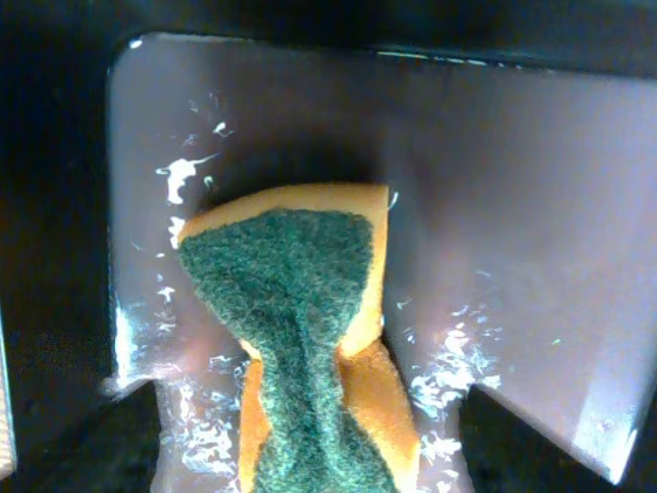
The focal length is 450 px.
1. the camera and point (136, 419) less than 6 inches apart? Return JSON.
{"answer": true}
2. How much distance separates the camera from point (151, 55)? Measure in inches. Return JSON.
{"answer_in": 4.8}
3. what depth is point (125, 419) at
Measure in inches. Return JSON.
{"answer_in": 3.0}
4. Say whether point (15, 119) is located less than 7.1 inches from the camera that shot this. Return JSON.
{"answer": true}
